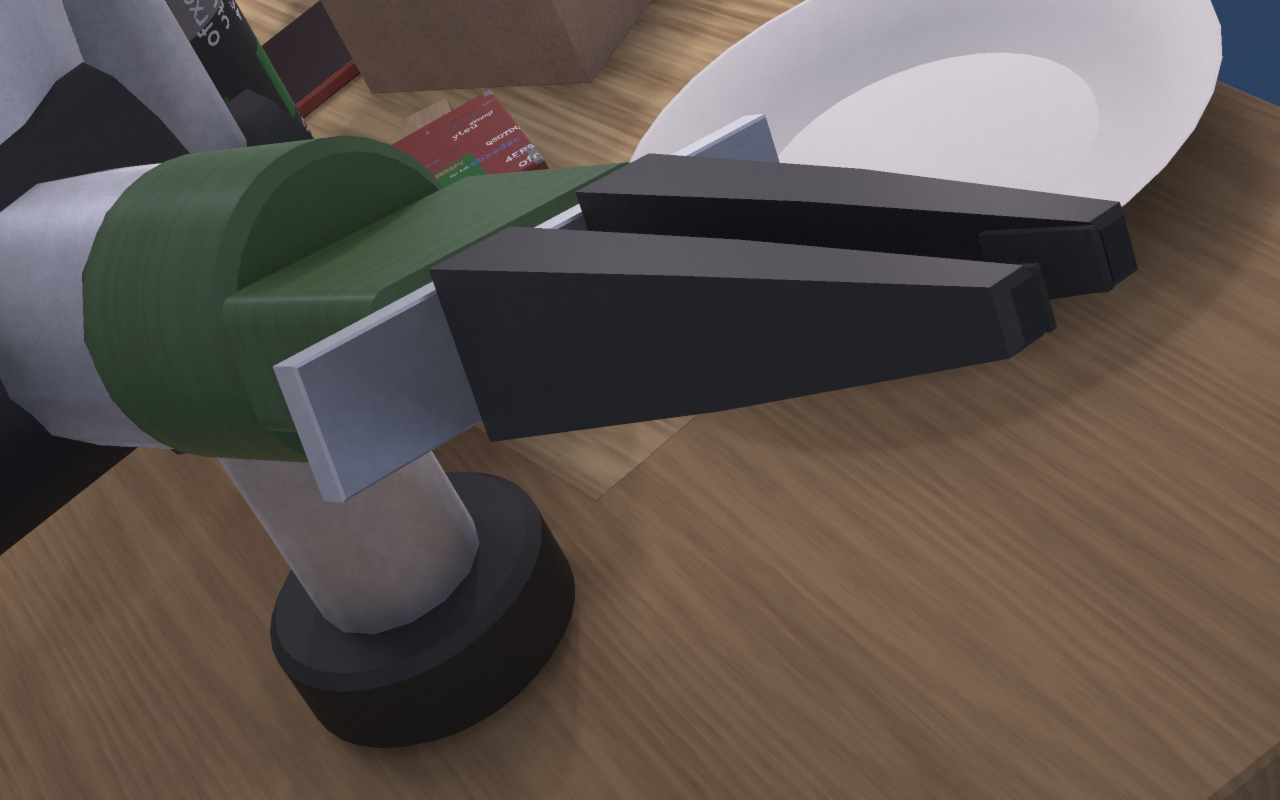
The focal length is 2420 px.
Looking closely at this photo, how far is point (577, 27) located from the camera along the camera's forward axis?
1.029 meters

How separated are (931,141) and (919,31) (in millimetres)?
70

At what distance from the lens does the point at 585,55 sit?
103.5 centimetres

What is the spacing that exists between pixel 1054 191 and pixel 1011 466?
0.439 ft

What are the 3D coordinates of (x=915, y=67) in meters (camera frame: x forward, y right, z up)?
(0.940, 0.107, 0.129)

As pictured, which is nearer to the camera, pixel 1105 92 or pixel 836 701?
pixel 836 701

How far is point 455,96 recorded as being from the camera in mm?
1078

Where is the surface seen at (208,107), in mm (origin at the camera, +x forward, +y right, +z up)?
(661, -118, 80)

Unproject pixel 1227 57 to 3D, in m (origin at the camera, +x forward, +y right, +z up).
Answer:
(2.332, 0.565, 0.329)

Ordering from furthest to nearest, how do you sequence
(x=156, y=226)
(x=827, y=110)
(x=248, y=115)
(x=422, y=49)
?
1. (x=422, y=49)
2. (x=827, y=110)
3. (x=248, y=115)
4. (x=156, y=226)

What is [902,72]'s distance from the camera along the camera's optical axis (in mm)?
941

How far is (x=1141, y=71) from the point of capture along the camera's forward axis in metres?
0.866

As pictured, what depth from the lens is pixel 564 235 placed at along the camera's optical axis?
36.7 cm

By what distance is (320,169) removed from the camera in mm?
423

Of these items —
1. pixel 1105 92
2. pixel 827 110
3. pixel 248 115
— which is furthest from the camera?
pixel 827 110

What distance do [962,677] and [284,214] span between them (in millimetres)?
334

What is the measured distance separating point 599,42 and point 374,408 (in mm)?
698

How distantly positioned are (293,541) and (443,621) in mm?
52

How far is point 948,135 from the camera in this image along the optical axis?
0.895 metres

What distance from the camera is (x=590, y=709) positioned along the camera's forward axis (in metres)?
0.744

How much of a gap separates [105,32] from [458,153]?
25.3 cm

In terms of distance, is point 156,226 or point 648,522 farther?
point 648,522

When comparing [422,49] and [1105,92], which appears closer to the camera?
[1105,92]
